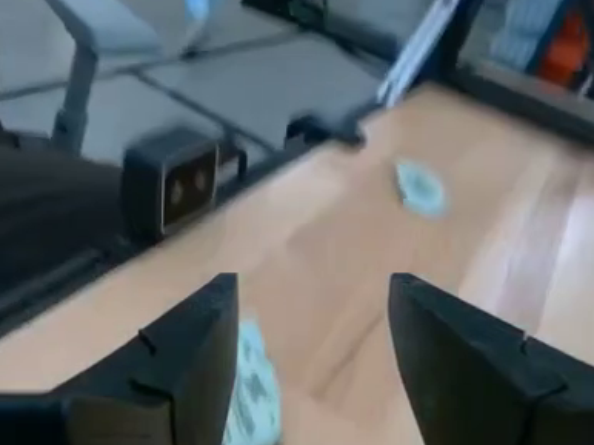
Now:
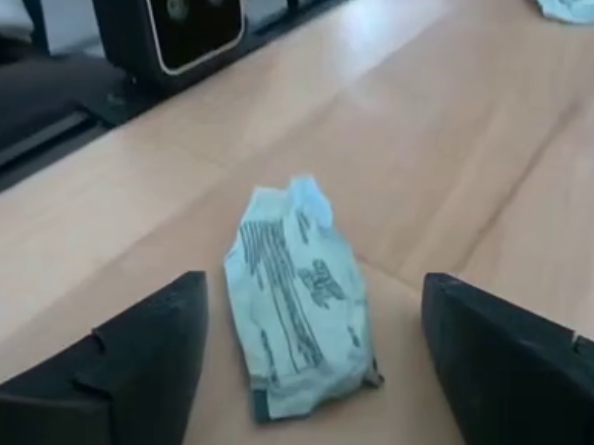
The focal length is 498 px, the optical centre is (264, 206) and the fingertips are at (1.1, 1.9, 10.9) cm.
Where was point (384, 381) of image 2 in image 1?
out of view
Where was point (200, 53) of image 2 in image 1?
[182, 215]
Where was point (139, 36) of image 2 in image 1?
[152, 213]
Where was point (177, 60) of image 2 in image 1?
[168, 222]
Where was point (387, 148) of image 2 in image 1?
[297, 297]
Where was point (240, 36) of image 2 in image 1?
[209, 203]
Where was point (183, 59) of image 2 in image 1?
[172, 220]
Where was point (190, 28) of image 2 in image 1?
[181, 204]
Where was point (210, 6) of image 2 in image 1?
[194, 190]
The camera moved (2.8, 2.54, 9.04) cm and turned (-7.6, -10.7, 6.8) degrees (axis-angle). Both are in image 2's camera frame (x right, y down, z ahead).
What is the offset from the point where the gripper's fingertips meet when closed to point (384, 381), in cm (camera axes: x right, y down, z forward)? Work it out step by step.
Same point in image 1: out of view, so can't triangulate
Estimated depth ~ 9.8 cm
Right of the camera = (x - centre x) * depth / focal length = (384 - 264) * 9.8 / 498 = 2.4 cm
Down from the camera = (y - centre y) * depth / focal length = (381 - 206) * 9.8 / 498 = 3.4 cm
Offset = (right, down, depth) - fingertips = (2.4, 3.4, 9.8) - (1.1, 1.9, 10.9) = (1.3, 1.5, -1.1) cm
Is that point where the fingertips would close? maybe
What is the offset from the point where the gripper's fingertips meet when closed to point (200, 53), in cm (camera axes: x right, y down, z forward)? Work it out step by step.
Same point in image 1: (182, 215)
Lens distortion: small
Without the rotation = (182, 215) rotated by (7.6, 10.7, -6.8) degrees = (273, 153)
Shift in y = 153 - 53 = 100 px
Pixels from centre = 153 - 206 = -53 px
Depth = (focal length * move down - pixels from centre * move ahead) / shift = (498 * 2.54 - (-53) * 9.04) / 100 = (1264.92 - (-479.12)) / 100 = 1744.04 / 100 = 17.4 cm
Right of the camera = (x - centre x) * depth / focal length = (200 - 264) * 17.4 / 498 = -2.2 cm
Down from the camera = (y - centre y) * depth / focal length = (53 - 206) * 17.4 / 498 = -5.3 cm
Offset = (right, down, depth) - fingertips = (-2.2, -5.3, 17.4) - (1.1, 1.9, 10.9) = (-3.3, -7.2, 6.5) cm
Is that point where the fingertips would close? no
